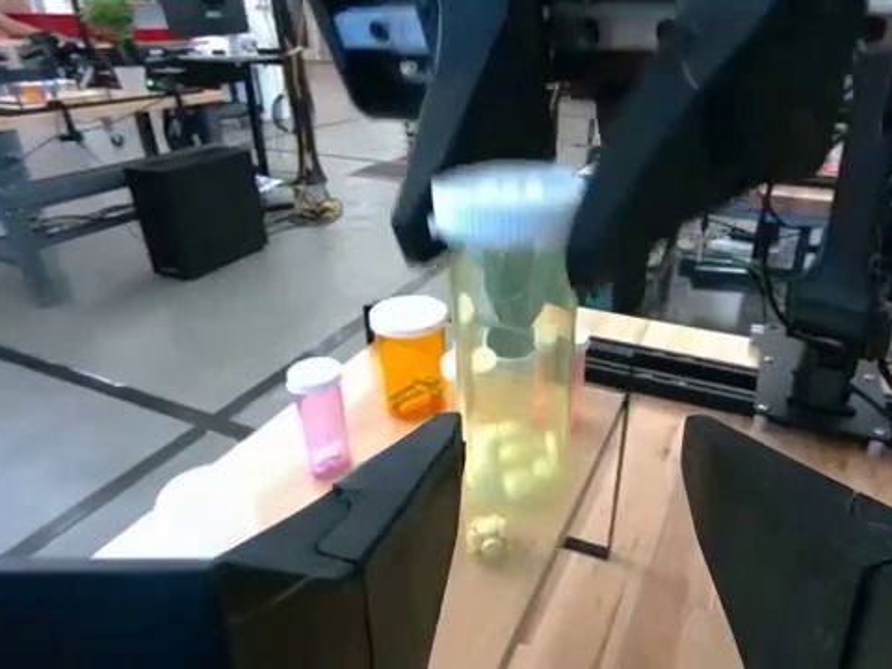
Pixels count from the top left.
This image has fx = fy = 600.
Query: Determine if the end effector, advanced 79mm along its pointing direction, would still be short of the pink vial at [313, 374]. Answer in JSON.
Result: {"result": true}
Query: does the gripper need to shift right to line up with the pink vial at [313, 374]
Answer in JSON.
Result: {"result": false}
